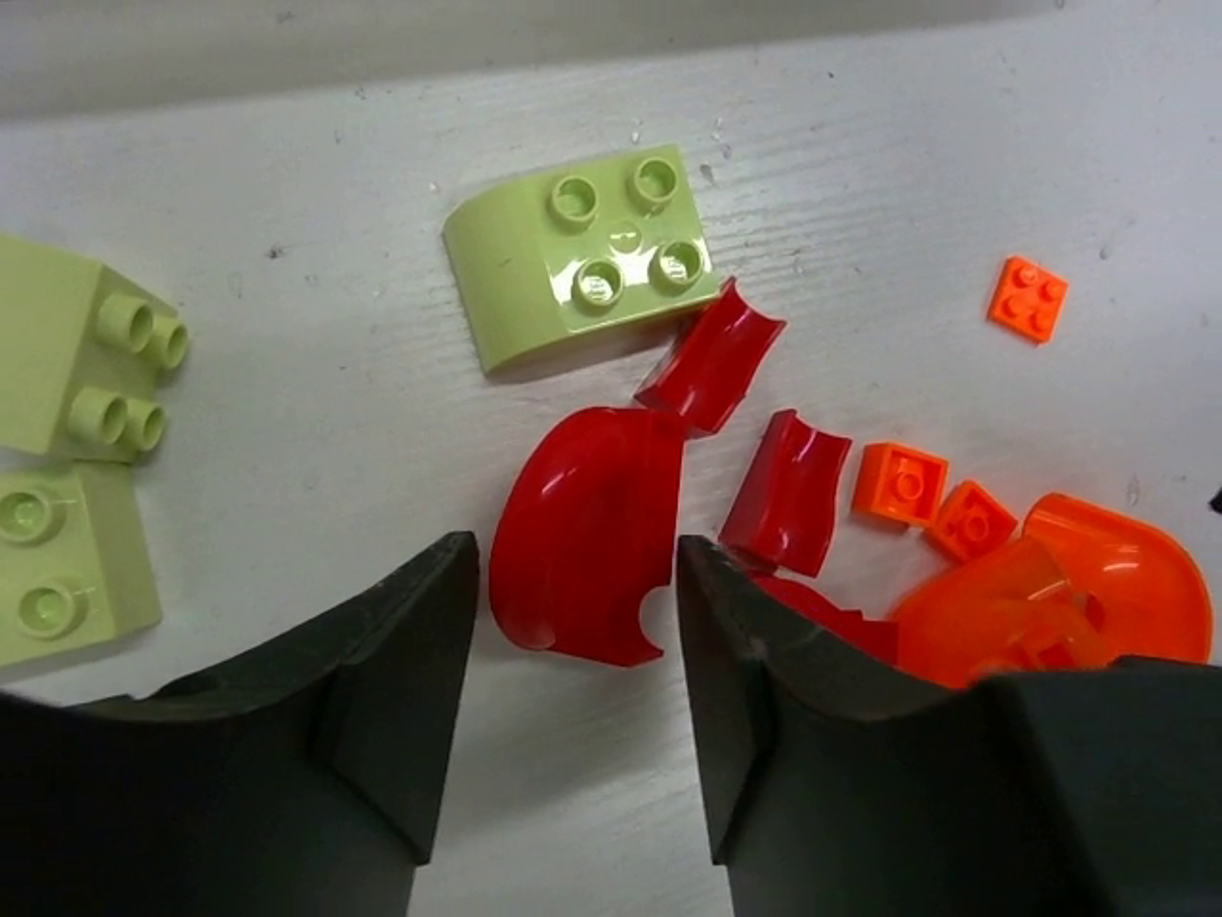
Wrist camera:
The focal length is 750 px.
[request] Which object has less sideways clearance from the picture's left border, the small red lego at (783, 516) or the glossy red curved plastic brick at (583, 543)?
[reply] the glossy red curved plastic brick
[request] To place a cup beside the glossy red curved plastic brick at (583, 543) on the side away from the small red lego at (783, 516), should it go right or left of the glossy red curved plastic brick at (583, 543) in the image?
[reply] left
